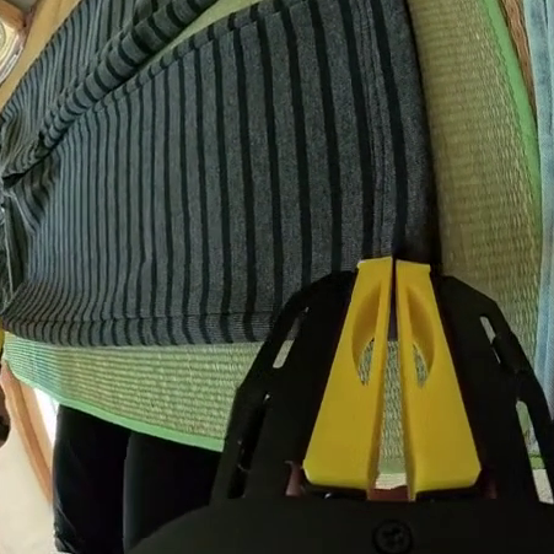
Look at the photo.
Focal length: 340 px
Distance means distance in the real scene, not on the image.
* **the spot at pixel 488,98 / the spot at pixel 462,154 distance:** 3.2 cm
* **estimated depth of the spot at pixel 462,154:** 13.8 cm
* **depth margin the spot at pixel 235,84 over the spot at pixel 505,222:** 7.8 cm
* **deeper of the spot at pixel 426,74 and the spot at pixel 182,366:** the spot at pixel 182,366
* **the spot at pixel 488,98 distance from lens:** 12.8 cm
